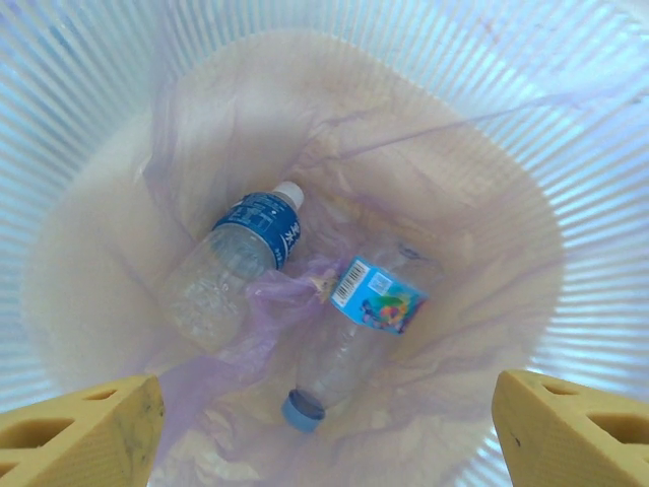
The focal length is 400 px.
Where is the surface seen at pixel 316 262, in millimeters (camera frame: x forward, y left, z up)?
(330, 7, -16)

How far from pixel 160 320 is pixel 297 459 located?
13.0 centimetres

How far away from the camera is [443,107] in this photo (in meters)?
0.212

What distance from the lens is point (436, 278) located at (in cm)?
30.1

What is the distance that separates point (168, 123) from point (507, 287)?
0.218 meters

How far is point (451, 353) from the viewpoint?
0.250 meters

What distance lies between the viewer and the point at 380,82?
0.227 meters

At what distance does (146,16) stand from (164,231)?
132 mm

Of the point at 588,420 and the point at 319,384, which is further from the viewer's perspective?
the point at 319,384

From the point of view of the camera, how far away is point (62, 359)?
195mm

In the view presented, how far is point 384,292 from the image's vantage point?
27.2 centimetres

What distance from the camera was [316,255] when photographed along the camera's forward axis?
346mm

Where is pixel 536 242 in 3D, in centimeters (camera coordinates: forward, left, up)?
(21.9, -11.6, 0.0)

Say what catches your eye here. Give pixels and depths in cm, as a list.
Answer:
- thin pink bag [253,112]: 26.1 cm
- white-capped bottle [239,260]: 30.0 cm
- blue-capped bottle [349,341]: 28.2 cm

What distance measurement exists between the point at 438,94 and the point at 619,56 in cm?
7.6

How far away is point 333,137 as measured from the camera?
298 millimetres

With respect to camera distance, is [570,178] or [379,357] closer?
[570,178]

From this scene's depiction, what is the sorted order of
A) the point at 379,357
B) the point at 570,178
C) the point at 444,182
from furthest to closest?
the point at 379,357 > the point at 444,182 > the point at 570,178
